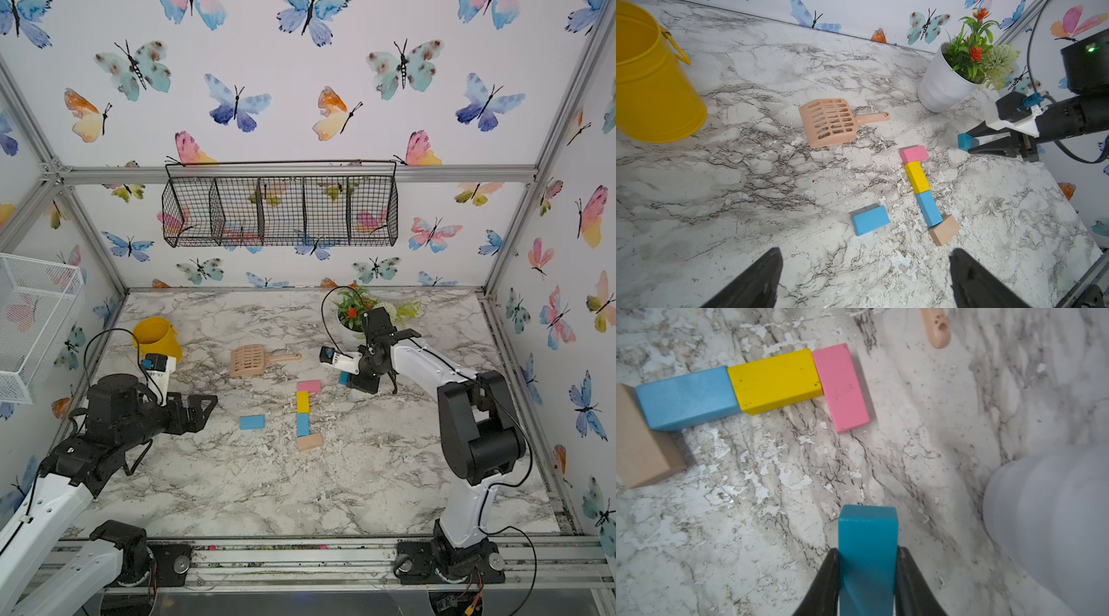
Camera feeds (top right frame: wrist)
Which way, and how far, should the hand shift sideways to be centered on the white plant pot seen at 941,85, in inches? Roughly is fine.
7 right
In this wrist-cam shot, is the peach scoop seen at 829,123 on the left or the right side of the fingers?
left
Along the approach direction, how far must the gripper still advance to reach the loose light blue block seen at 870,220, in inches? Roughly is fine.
6
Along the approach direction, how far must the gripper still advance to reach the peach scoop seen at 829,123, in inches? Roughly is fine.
10
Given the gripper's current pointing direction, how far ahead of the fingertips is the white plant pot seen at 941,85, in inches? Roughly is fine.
15
